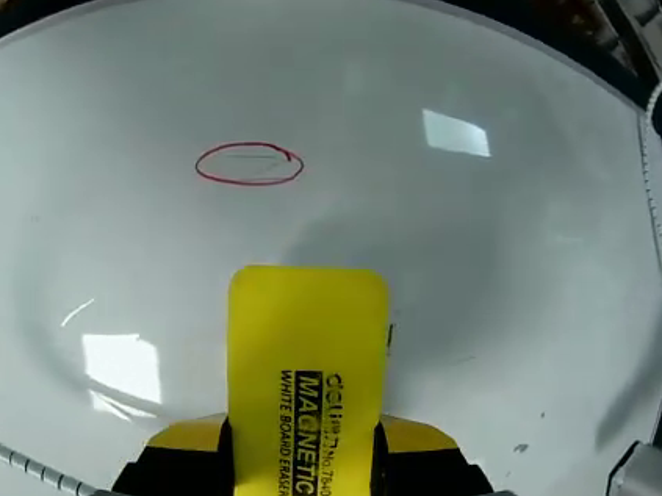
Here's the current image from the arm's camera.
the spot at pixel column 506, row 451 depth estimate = 172 millimeters
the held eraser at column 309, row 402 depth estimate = 84 millimeters
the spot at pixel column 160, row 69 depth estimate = 156 millimeters
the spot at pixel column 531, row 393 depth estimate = 179 millimeters
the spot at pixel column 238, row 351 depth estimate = 85 millimeters
